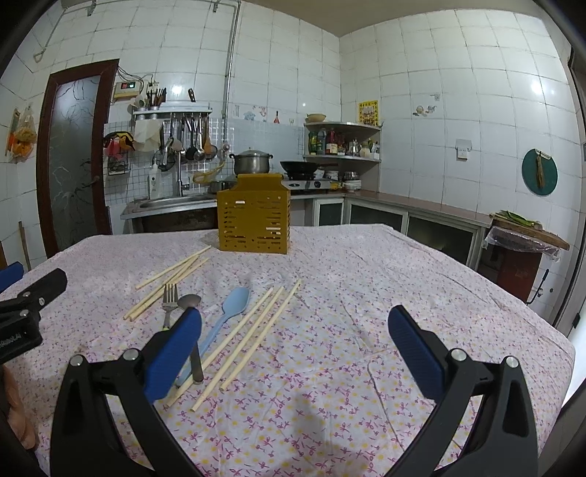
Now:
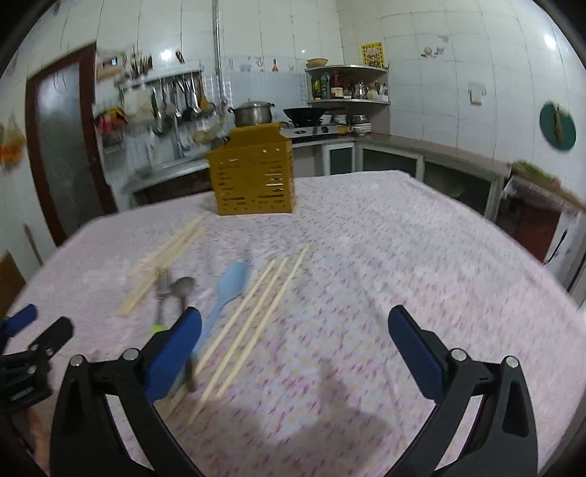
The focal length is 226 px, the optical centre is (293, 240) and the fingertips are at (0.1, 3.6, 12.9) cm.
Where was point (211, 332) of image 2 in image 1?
[216, 339]
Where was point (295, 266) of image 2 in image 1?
[290, 294]
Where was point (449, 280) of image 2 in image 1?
[422, 308]
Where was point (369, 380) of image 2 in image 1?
[355, 378]
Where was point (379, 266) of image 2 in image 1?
[361, 297]
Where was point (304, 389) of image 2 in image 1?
[299, 383]
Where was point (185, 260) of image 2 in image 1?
[191, 282]
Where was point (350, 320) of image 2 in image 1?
[336, 335]
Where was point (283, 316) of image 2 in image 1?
[280, 329]
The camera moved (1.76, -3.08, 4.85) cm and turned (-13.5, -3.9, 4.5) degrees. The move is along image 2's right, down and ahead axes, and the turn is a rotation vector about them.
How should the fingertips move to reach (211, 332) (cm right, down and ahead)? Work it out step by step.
Same point in image 1: (216, 339)
Lens distortion: noticeable, but triangulation still works here
Corrected for the turn = (216, 339) rotated by (13.5, 3.9, -4.5) degrees = (243, 284)
Parallax in y = 284 − 332 = -48 px
Pixels from centre = 284 − 240 = 44 px
Depth = (focal length × move down − pixels from centre × move ahead) ÷ parallax = (226 × (-3.08) − 44 × 4.85) ÷ (-48) = (-696.08 − 213.4) ÷ (-48) = -909.48 ÷ (-48) = 18.9 cm
Right of the camera ≈ -7.7 cm
Down from the camera ≈ 8.6 cm
From the fingertips = (right, down, depth) − fingertips = (-7.7, 8.6, 18.9) − (0.1, 3.6, 12.9) = (-7.8, 5.0, 6.0) cm
Is that point where the fingertips would close? no
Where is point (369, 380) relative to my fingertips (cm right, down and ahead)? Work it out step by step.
Same point in image 1: (355, 378)
Lens distortion: noticeable, but triangulation still works here
Corrected for the turn = (355, 378) rotated by (13.5, 3.9, -4.5) degrees = (372, 310)
Parallax in y = 310 − 380 = -70 px
Pixels from centre = 310 − 240 = 70 px
Depth = (focal length × move down − pixels from centre × move ahead) ÷ parallax = (226 × (-3.08) − 70 × 4.85) ÷ (-70) = (-696.08 − 339.5) ÷ (-70) = -1035.58 ÷ (-70) = 14.8 cm
Right of the camera ≈ 6.1 cm
Down from the camera ≈ 11.1 cm
From the fingertips = (right, down, depth) − fingertips = (6.1, 11.1, 14.8) − (0.1, 3.6, 12.9) = (6.0, 7.5, 1.9) cm
Is that point where the fingertips would close? no
